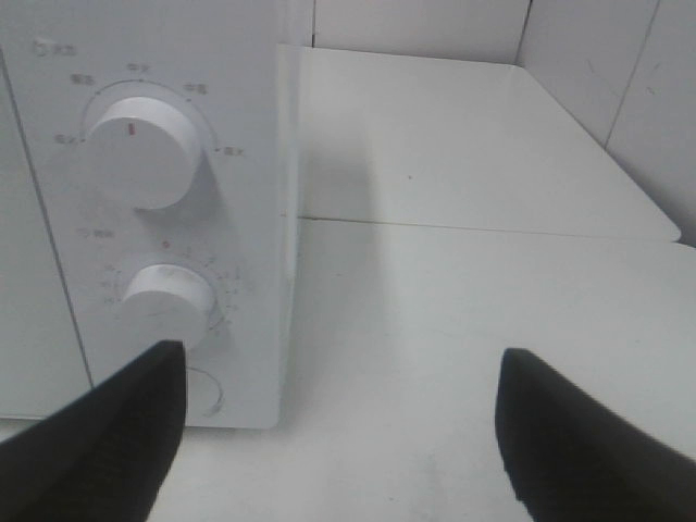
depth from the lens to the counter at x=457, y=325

It's 15.6 in away.

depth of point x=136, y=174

It's 7.5 in away.

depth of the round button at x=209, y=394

It's 10.8 in away.

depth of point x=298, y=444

It's 12.0 in away.

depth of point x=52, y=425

It's 3.0 in away.

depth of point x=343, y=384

It's 13.5 in away.

